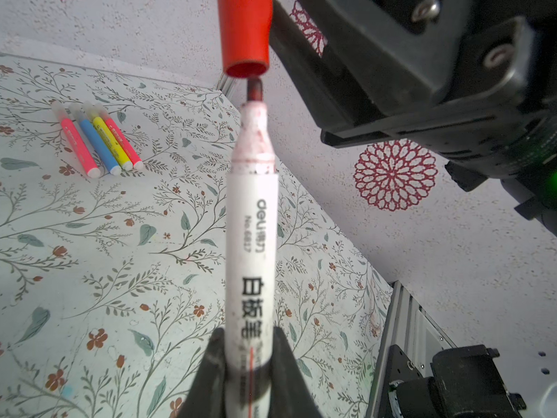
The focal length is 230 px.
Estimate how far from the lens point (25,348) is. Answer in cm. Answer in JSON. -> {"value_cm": 17}
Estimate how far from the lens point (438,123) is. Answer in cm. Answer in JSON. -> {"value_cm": 10}
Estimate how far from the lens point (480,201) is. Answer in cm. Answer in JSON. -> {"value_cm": 53}
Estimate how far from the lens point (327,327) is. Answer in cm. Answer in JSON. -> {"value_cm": 40}
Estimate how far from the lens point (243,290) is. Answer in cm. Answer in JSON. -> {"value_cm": 6}
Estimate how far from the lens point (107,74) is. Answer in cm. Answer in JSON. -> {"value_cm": 42}
